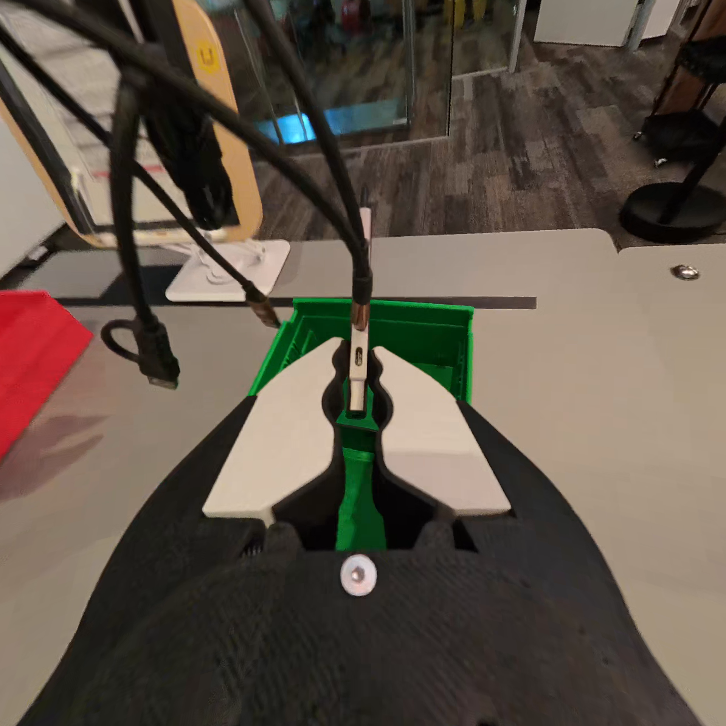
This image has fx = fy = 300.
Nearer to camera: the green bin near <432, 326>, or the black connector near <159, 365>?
black connector
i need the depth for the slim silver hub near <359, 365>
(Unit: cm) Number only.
12.5
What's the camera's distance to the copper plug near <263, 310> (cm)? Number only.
22.2
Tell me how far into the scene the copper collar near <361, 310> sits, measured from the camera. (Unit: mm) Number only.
122
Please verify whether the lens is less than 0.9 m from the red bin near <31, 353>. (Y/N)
Y
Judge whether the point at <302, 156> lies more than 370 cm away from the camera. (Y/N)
N
